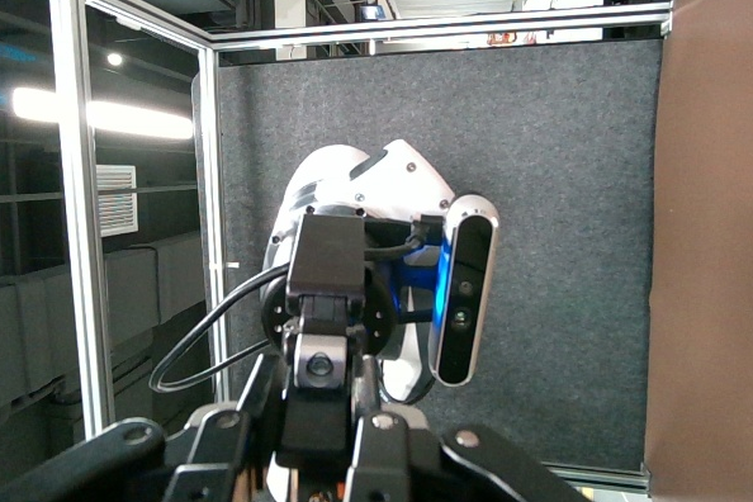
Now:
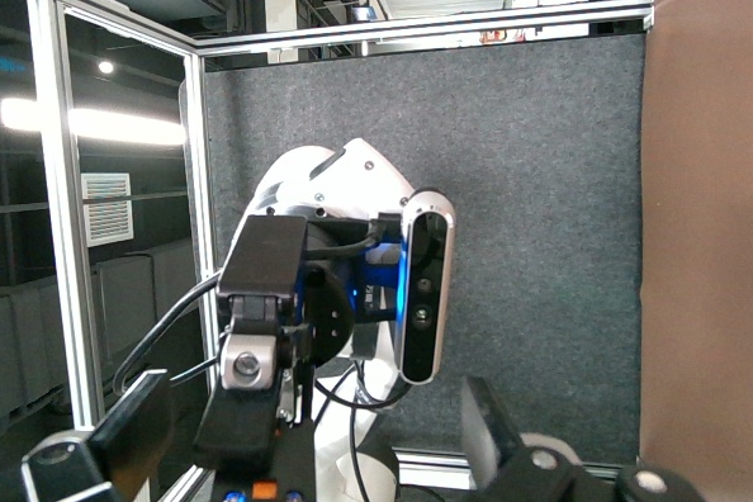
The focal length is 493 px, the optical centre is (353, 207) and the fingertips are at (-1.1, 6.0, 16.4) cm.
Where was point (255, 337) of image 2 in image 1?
[326, 338]
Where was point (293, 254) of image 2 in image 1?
[357, 255]
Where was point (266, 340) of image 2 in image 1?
[337, 340]
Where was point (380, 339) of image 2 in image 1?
[407, 340]
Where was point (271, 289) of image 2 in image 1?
[341, 290]
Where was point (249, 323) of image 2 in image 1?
[319, 324]
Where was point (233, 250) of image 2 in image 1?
[297, 249]
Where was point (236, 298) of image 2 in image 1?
[306, 298]
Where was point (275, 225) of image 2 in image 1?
[334, 225]
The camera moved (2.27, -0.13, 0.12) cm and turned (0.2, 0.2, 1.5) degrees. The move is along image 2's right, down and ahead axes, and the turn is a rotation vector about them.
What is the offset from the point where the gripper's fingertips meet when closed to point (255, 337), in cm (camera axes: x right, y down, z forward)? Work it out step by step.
In image 1: (326, 338)
Lens distortion: small
With the camera's turn undone = (326, 338) rotated by (-0.2, -0.2, -1.5) degrees = (328, 341)
Shift in x = 328 - 255 = 73 px
Pixels from centre = 328 - 353 = -25 px
Depth = (focal length * move right - pixels from centre * move ahead) / shift = (493 * 2.27 - (-25) * 0.12) / 73 = (1119.11 - (-3)) / 73 = 1122.11 / 73 = 15.4 cm
Right of the camera = (x - centre x) * depth / focal length = (255 - 353) * 15.4 / 493 = -3.1 cm
Down from the camera = (y - centre y) * depth / focal length = (337 - 207) * 15.4 / 493 = 4.1 cm
From the fingertips = (right, down, depth) - fingertips = (-3.1, 4.1, 15.4) - (-1.1, 6.0, 16.4) = (-2.0, -1.9, -1.0) cm
Between the fingers? no
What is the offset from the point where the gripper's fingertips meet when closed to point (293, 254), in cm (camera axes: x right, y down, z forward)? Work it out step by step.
In image 1: (357, 255)
Lens distortion: small
With the camera's turn undone = (357, 255) rotated by (-0.2, -0.2, -1.5) degrees = (357, 257)
Shift in x = 357 - 293 = 64 px
Pixels from centre = 357 - 353 = 4 px
Depth = (focal length * move right - pixels from centre * move ahead) / shift = (493 * 2.27 - 4 * 0.12) / 64 = (1119.11 - 0.48) / 64 = 1118.63 / 64 = 17.5 cm
Right of the camera = (x - centre x) * depth / focal length = (293 - 353) * 17.5 / 493 = -2.1 cm
Down from the camera = (y - centre y) * depth / focal length = (254 - 207) * 17.5 / 493 = 1.7 cm
From the fingertips = (right, down, depth) - fingertips = (-2.1, 1.7, 17.5) - (-1.1, 6.0, 16.4) = (-1.0, -4.3, 1.1) cm
Between the fingers? no
